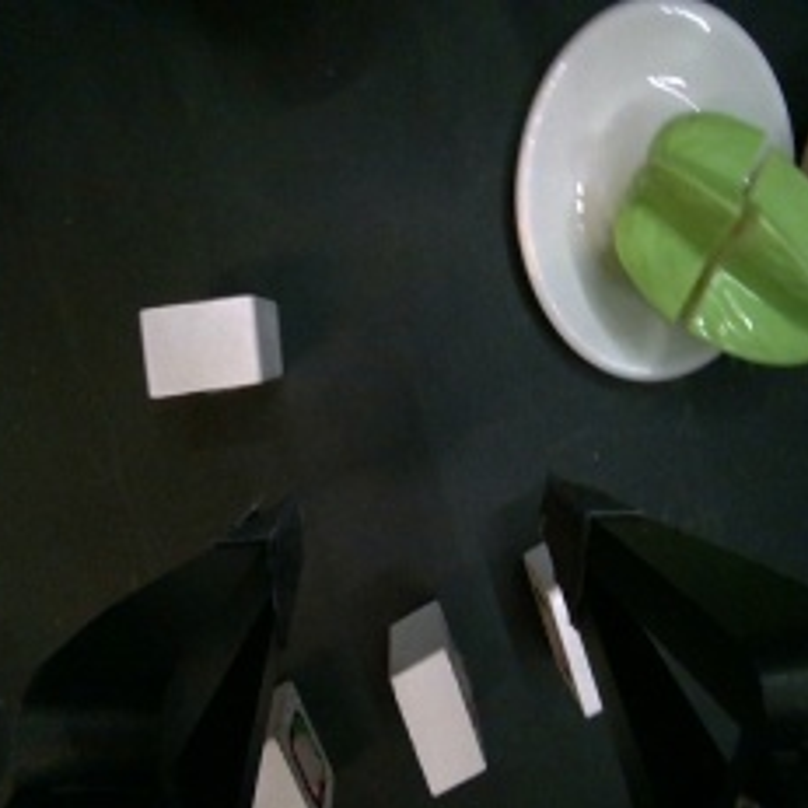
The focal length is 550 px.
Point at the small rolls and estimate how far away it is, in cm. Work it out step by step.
Position in the image: (435, 694)
Endpoints: (399, 711), (465, 688)
Apparent size = √((465 − 399)² + (711 − 688)²) = 70 px
Physical size ≈ 2.3 cm
Depth = focal length × physical size ÷ apparent size = 550 × 2.3 ÷ 70 = 18.1 cm
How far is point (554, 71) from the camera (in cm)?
18.9
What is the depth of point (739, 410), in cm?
21.1
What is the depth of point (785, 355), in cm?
17.1
